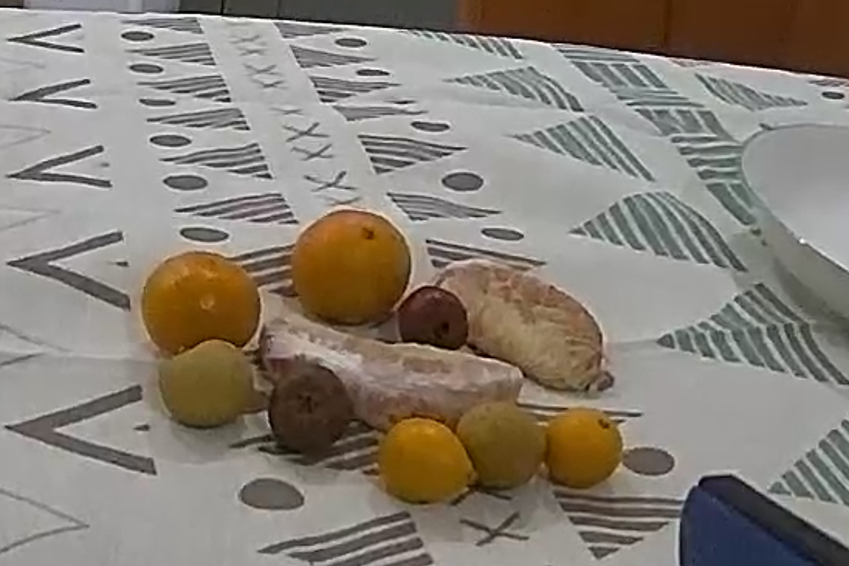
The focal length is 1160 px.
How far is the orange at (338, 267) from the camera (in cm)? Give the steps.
True span ≈ 4.1 cm
Edges: (292, 267), (409, 267)
Span in pixels = 409 - 292 = 117 px
Depth = focal length · true span / span in pixels = 1160 · 4.1 / 117 = 40.6 cm
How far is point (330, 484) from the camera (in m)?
0.327
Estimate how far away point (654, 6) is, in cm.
99.2
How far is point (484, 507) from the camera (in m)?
0.328
